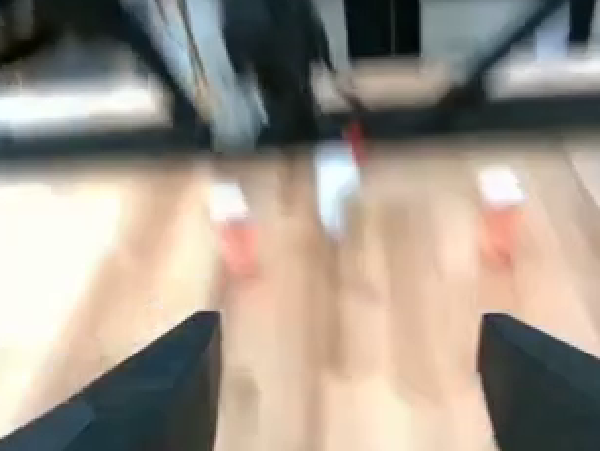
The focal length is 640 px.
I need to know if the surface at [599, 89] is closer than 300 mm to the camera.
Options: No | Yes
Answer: No
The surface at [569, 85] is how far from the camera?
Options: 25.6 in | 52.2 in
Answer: 25.6 in
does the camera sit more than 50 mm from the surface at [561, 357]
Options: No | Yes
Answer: Yes
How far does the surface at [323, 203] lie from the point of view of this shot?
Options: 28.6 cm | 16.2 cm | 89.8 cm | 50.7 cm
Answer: 50.7 cm
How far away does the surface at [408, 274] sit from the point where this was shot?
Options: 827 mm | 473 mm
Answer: 473 mm
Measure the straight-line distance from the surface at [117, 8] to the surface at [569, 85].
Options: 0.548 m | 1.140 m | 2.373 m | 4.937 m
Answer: 0.548 m
